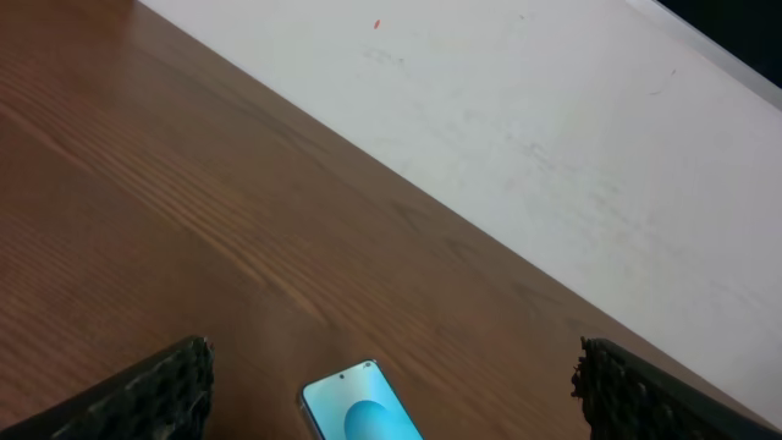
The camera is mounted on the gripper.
Query: how much to move the arm left or right and up or down so it lines up with the phone
[inches]
Result: left 1.1, down 6.0
Query: If we only count the gripper's forward direction, how far is the phone from the fingertips? [inches]
Result: 4.4
